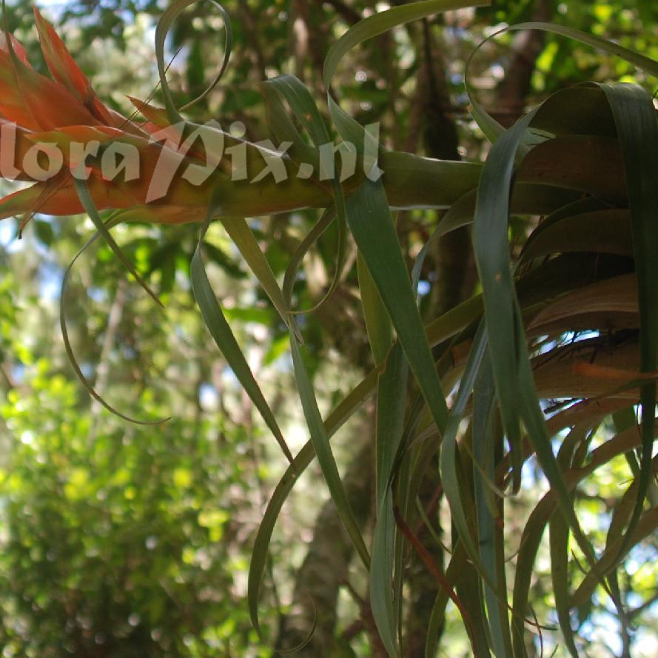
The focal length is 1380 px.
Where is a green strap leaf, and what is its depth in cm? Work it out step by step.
Pixel: (642, 244)
Edge pixels: (629, 84), (638, 515)
Size in the image = √((638 - 629)² + (515 - 84)²) = 431 px
True size ≈ 18.0 cm
Depth = focal length · true size / size in the image = 1380 · 18.0 / 431 = 57.6 cm
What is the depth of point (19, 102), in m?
0.64
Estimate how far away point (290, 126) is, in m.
0.68
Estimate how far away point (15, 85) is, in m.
0.64
